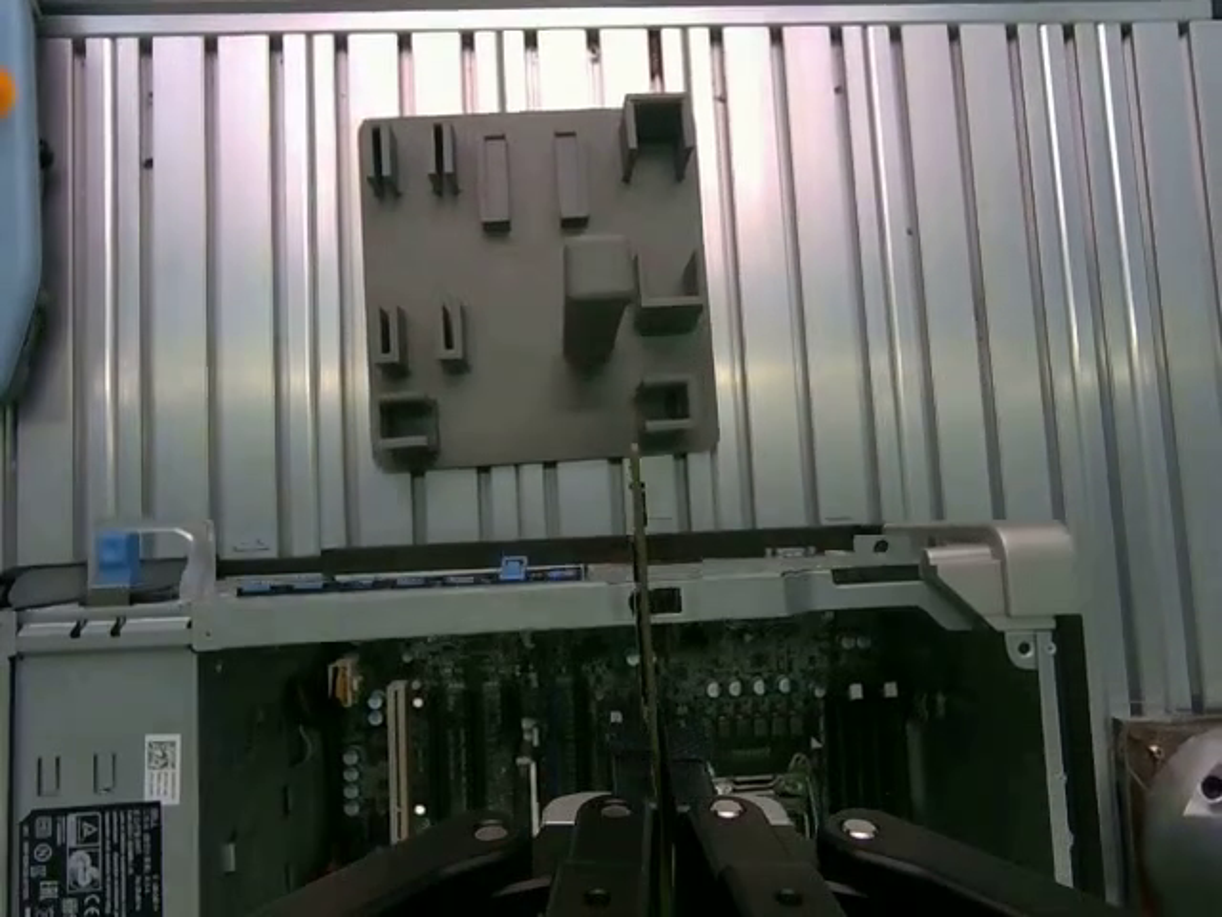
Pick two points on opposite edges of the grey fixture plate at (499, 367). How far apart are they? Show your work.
Actual size ≈ 21.5 cm
Edges: (522, 114), (547, 461)
Apparent size = √((547 − 522)² + (461 − 114)²) = 348 px
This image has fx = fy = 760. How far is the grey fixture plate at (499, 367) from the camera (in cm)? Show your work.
Depth = focal length × actual size / apparent size = 760 × 21.5 / 348 = 47.0 cm
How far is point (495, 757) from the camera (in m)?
0.42
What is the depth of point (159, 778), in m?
0.28
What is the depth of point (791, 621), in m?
0.44
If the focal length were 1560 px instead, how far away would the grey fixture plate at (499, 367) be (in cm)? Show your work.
Depth = focal length × actual size / apparent size = 1560 × 21.5 / 348 = 96.4 cm
